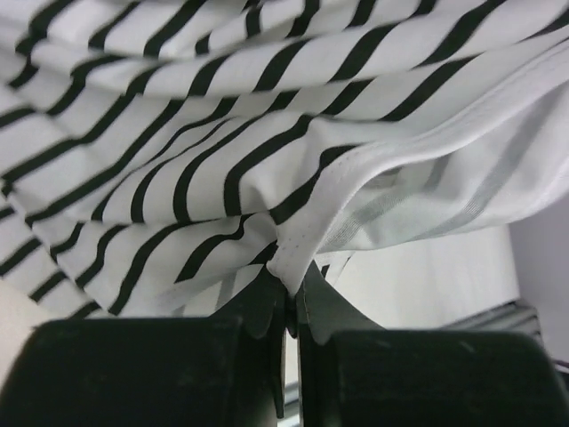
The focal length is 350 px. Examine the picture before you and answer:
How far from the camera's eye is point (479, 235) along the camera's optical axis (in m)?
0.599

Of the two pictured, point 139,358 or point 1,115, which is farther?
point 1,115

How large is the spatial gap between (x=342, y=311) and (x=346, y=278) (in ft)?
1.088

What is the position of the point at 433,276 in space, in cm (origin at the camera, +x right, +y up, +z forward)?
(21.0, -9.1, 50.4)

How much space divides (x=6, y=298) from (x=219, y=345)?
0.273 m

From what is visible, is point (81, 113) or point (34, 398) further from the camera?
point (81, 113)

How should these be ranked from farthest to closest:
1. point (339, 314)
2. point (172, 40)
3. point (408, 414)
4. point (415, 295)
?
point (415, 295) > point (172, 40) > point (339, 314) > point (408, 414)

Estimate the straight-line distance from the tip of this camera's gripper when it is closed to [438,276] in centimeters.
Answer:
43.2

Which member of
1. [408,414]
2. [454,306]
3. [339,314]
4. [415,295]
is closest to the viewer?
[408,414]

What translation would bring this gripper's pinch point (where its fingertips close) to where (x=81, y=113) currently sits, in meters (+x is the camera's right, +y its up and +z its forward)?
(-0.133, 0.083, 0.070)

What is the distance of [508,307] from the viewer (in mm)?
628

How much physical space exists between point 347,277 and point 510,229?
45.2cm

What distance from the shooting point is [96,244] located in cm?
21.6

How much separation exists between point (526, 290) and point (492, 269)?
0.393 feet

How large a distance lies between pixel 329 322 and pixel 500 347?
0.047 meters

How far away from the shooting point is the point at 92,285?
21.7 centimetres

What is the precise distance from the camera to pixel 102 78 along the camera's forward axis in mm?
212

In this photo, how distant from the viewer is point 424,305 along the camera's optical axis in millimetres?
483

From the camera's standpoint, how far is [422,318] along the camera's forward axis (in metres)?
0.476

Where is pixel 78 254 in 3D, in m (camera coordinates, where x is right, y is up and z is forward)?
(-0.134, -0.026, 0.220)

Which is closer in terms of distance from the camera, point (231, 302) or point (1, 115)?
point (231, 302)

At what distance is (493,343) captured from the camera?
0.103 feet

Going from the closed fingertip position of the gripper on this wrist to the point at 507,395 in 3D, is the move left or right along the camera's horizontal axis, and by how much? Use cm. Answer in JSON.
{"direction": "right", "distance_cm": 1.7}

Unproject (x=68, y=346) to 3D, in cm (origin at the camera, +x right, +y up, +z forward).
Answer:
(-2.1, -1.2, 3.2)

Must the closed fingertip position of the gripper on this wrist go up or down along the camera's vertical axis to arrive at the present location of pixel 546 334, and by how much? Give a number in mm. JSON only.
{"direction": "down", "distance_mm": 205}

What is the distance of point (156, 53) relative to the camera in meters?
0.210

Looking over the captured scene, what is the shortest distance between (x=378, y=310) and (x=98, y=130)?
0.357 meters
